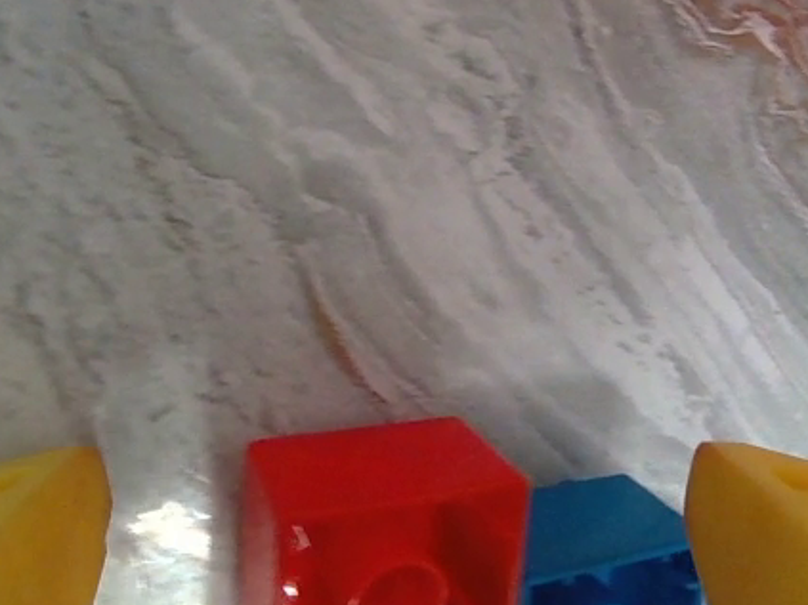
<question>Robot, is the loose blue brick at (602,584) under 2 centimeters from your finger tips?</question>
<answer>no</answer>
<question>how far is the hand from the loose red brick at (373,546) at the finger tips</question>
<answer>8 millimeters</answer>
